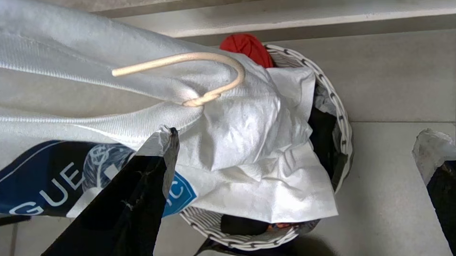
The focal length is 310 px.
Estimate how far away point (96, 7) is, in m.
0.80
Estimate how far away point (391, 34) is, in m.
0.78
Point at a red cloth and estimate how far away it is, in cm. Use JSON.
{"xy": [243, 44], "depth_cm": 53.2}
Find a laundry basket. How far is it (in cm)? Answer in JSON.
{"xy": [202, 220], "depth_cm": 59.8}
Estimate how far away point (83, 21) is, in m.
0.18
